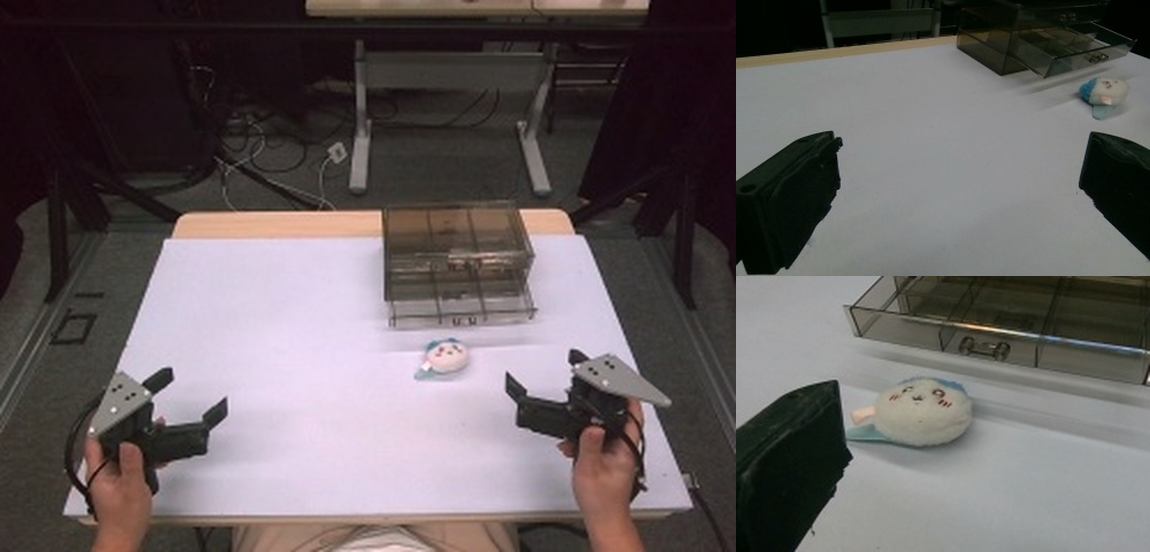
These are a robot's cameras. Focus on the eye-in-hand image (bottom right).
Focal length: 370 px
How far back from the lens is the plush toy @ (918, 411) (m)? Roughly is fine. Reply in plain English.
From where the picture was taken, the plush toy @ (918, 411) is about 0.23 metres away.
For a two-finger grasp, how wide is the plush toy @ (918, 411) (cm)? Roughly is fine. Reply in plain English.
From the image, the width of the plush toy @ (918, 411) is estimated at 5 centimetres.
